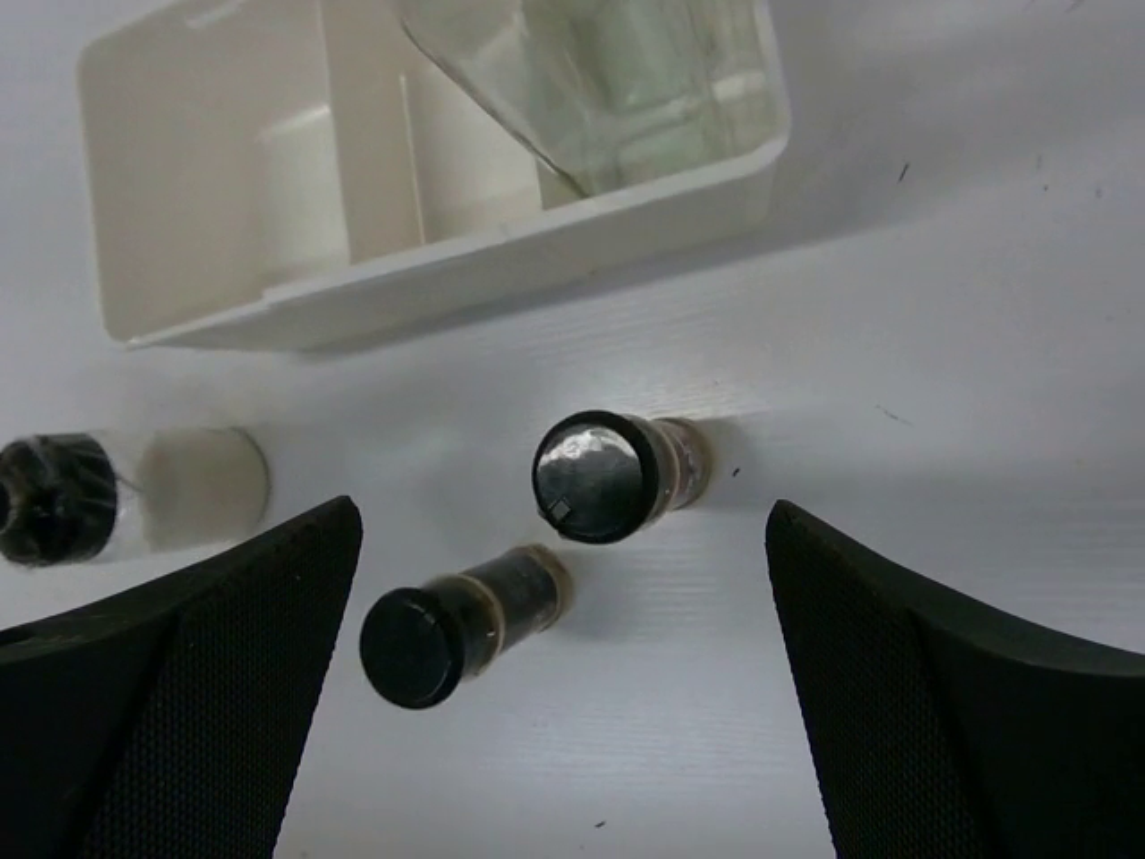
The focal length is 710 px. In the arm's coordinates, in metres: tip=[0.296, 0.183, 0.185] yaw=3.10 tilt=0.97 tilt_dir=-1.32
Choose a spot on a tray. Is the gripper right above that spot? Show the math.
Tray: pixel (519, 256)
Spot straight below the gripper: (655, 497)
Offset right in the picture ≈ -0.063 m
Offset up in the picture ≈ 0.086 m
Picture right, in the arm's axes = (cos(yaw), sin(yaw)) = (cos(3.10), sin(3.10)) = (-0.999, 0.042)
Picture up, in the arm's axes = (-sin(yaw), cos(yaw)) = (-0.042, -0.999)
Move = offset right · picture right + offset up · picture up = -0.063 · (-0.999, 0.042) + 0.086 · (-0.042, -0.999) = (0.059, -0.089) m
New position = tip + move = (0.296, 0.183) + (0.059, -0.089) = (0.355, 0.094) m
Length of the move = √(0.059² + (-0.089)²) = 0.107 m
Lined up (within 0.02 m)? 0.107 ≥ 0.02, so no
